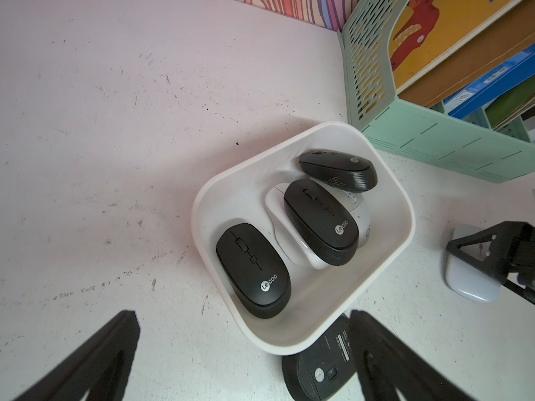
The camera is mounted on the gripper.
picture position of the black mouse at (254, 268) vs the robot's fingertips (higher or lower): higher
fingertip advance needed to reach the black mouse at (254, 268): 11 centimetres
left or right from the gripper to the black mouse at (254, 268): right
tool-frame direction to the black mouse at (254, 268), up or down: down
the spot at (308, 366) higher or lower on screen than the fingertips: lower
